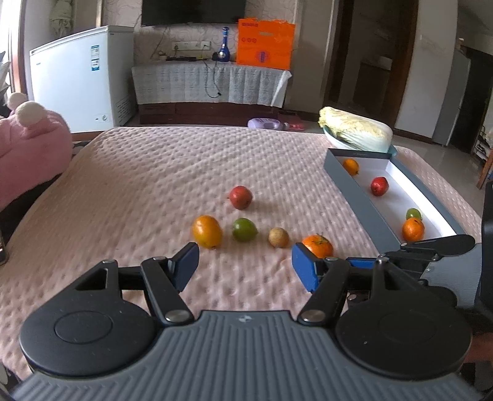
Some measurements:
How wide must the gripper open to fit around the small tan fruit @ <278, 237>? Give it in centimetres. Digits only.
2.6
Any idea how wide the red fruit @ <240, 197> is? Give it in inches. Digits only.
1.3
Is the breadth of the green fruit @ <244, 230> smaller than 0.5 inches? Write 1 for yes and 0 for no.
0
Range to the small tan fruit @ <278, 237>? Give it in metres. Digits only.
0.261
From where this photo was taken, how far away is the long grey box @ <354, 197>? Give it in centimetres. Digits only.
32.9
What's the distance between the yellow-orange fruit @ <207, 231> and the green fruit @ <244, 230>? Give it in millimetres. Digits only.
43
